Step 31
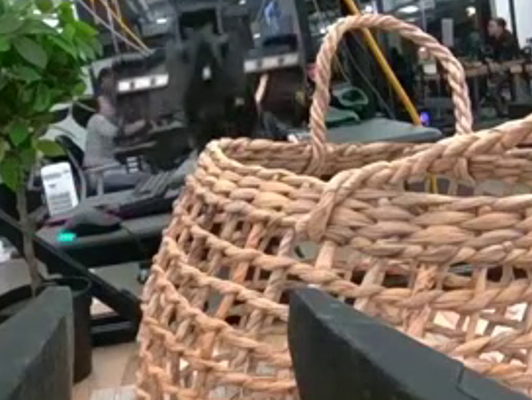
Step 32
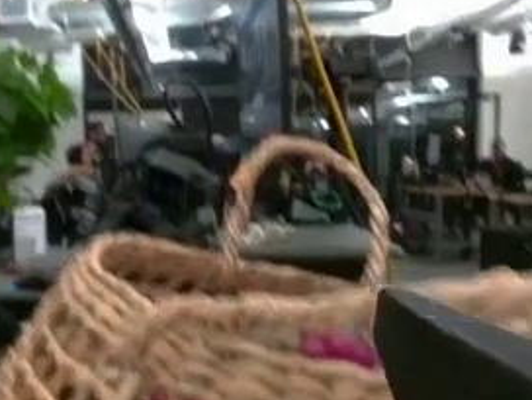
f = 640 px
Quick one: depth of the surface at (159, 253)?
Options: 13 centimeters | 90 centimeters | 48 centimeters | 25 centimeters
48 centimeters

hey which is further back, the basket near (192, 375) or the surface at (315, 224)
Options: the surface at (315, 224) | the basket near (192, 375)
the surface at (315, 224)

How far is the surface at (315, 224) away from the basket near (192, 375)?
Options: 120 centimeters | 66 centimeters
120 centimeters

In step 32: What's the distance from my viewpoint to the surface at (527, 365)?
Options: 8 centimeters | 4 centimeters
8 centimeters

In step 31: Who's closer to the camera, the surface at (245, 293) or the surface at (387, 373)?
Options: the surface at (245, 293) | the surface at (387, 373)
the surface at (387, 373)

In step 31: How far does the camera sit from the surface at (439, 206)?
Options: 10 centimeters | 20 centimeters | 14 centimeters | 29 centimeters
29 centimeters

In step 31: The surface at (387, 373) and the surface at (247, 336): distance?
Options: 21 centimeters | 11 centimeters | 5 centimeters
21 centimeters

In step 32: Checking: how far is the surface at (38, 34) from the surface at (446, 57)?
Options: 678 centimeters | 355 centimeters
355 centimeters

